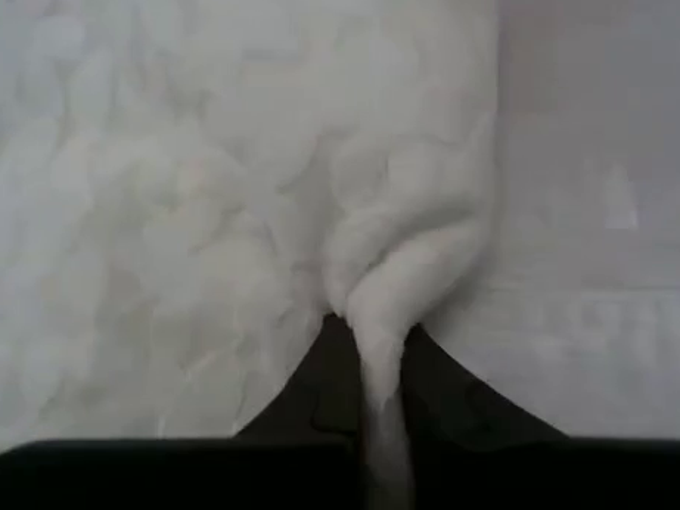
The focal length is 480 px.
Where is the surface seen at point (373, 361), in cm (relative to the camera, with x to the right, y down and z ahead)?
(0.6, 2.0, 8.9)

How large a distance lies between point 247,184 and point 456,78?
59 mm

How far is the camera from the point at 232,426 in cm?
10.7

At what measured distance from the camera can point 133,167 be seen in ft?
0.41

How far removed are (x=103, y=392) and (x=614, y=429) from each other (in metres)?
0.11

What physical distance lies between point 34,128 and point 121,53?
0.03m

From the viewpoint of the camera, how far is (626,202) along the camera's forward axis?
10.5cm

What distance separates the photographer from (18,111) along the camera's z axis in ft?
0.45

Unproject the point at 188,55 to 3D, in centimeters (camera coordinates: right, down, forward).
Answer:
(-4.2, -5.6, 13.2)

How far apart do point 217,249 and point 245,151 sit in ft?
0.09

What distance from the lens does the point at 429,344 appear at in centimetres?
8.9

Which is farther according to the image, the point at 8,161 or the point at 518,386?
the point at 8,161

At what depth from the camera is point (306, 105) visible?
12.4 cm

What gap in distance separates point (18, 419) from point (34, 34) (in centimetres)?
11.2

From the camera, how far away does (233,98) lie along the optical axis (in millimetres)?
129

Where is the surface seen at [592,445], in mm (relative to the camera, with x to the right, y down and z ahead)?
(19, 14, 36)

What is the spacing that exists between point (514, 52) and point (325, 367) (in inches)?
3.68

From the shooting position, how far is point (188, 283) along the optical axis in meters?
0.12

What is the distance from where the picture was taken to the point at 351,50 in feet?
0.41
